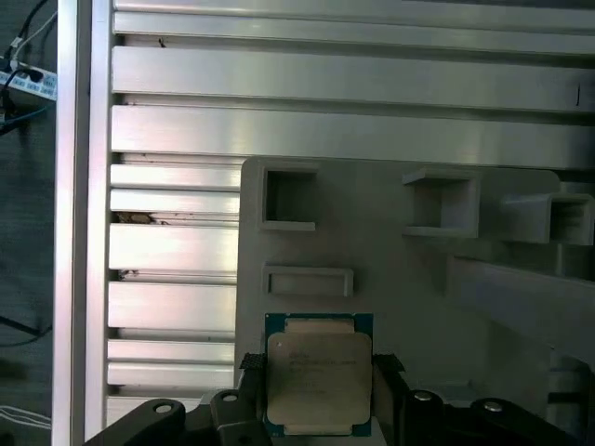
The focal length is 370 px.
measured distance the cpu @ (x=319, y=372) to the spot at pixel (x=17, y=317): 1.259 m.
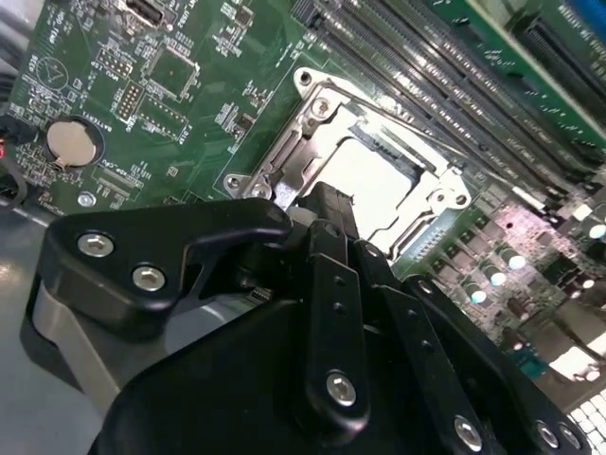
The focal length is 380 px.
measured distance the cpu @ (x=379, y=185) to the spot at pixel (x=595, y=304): 0.143 m.
